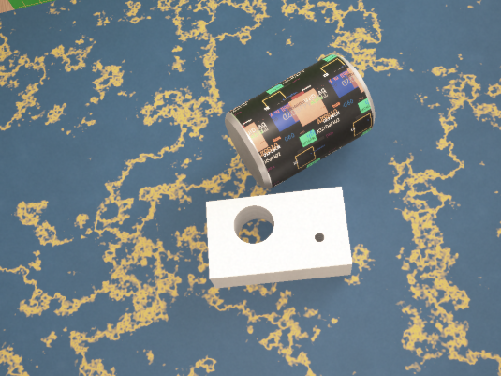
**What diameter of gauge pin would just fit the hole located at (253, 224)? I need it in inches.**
1.3

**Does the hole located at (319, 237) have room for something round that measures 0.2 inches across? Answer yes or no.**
Yes.

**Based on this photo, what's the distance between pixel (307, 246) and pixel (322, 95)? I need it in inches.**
4.8

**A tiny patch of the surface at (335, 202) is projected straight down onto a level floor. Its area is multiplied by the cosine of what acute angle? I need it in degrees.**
0

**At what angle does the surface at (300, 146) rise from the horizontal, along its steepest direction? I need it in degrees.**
56

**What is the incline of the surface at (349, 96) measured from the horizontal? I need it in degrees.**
31

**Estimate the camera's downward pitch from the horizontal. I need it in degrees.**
64

